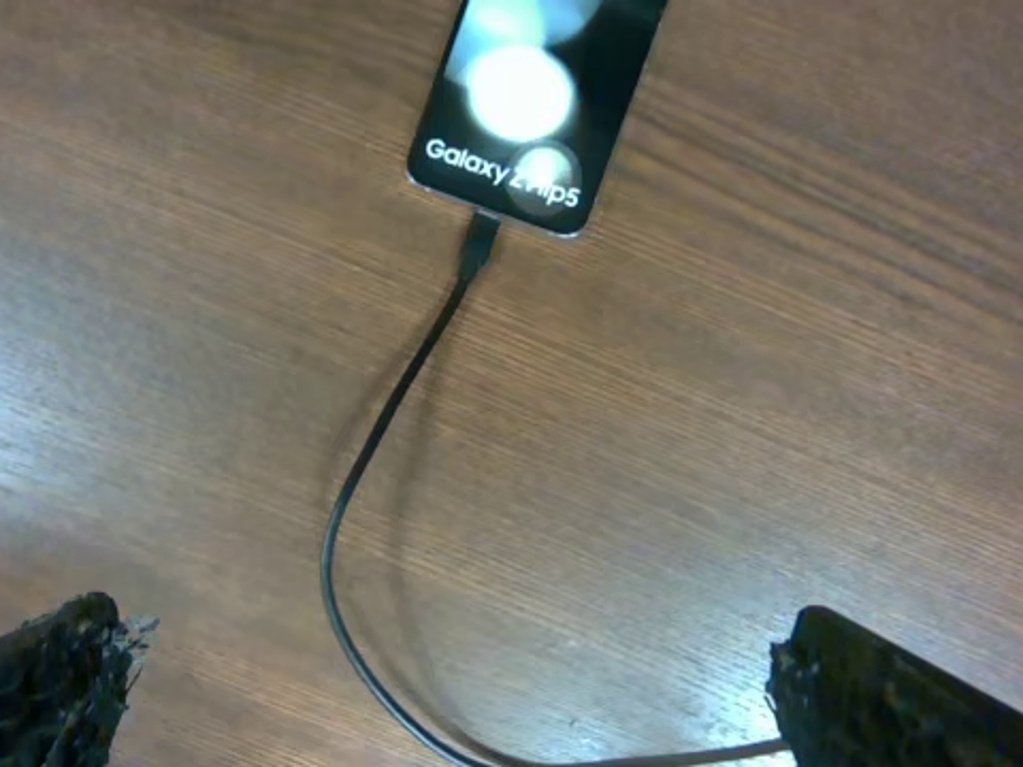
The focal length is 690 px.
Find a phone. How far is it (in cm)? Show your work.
Pixel: (544, 56)
Opposite edges: (444, 59), (621, 121)
Span in the image = √((621 - 444)² + (121 - 59)²) = 188 px
True span ≈ 7.1 cm
Distance = focal length × true span / span in the image = 690 × 7.1 / 188 = 26.1 cm
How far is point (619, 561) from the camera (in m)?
0.27
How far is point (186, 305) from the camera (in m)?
0.27
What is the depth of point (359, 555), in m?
0.28
